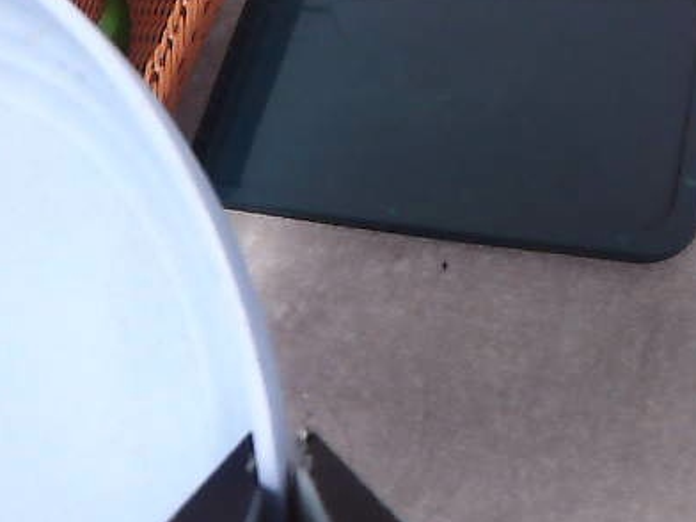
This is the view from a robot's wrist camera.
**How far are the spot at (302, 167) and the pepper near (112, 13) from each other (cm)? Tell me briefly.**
Looks like 16.5 cm.

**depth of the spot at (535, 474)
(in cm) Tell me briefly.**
Depth: 35.1 cm.

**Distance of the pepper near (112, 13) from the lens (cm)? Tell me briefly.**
Roughly 49.2 cm from the viewpoint.

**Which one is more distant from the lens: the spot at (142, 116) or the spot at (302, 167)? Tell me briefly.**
The spot at (302, 167), I'd say.

